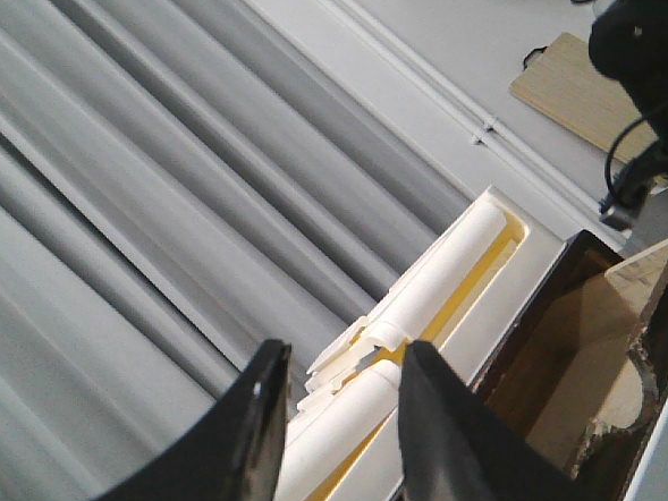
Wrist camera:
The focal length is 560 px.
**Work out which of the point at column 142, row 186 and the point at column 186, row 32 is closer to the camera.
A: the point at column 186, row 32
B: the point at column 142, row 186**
B

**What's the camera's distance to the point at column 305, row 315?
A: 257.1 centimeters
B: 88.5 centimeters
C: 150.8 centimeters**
B

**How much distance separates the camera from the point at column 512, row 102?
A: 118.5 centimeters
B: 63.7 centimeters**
A

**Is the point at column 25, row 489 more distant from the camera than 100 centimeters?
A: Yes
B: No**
B

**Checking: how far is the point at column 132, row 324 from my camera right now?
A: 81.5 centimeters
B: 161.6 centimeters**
A

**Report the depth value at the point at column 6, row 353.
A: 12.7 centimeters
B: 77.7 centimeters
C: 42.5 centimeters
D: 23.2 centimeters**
B

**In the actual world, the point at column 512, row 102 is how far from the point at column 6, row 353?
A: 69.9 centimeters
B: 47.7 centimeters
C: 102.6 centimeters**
C

